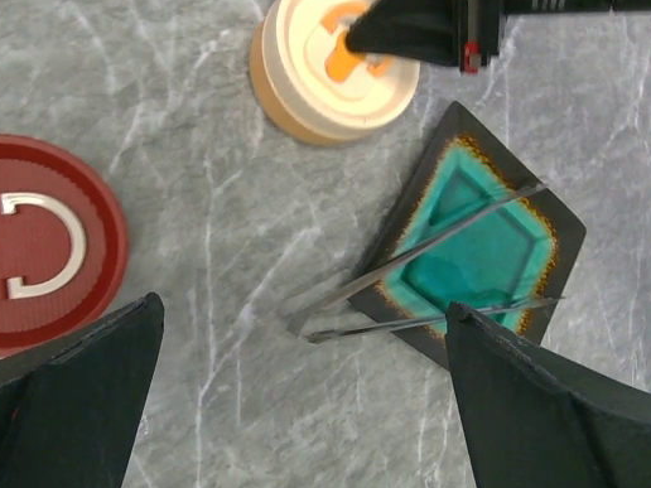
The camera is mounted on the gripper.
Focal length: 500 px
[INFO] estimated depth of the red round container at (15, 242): 25.4 centimetres.
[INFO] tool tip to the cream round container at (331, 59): 23.6 centimetres.
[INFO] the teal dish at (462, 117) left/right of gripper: Right.
